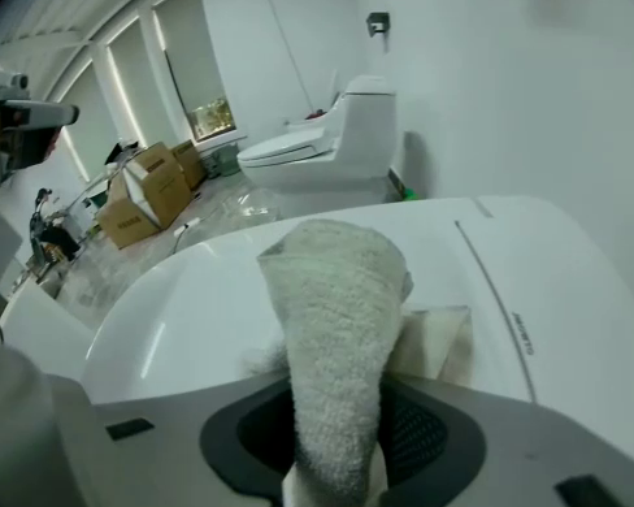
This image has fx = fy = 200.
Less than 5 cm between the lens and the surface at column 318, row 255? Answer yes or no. no
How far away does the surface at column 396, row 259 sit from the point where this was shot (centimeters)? Maybe 9.4 cm.
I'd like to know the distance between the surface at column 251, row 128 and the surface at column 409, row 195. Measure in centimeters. I'd say 230.6 cm.
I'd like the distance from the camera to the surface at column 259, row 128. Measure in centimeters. Looks like 224.5 cm.
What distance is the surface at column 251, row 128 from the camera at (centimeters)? Maybe 223.7 cm.
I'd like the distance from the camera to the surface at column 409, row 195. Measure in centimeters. About 81.3 cm from the camera.
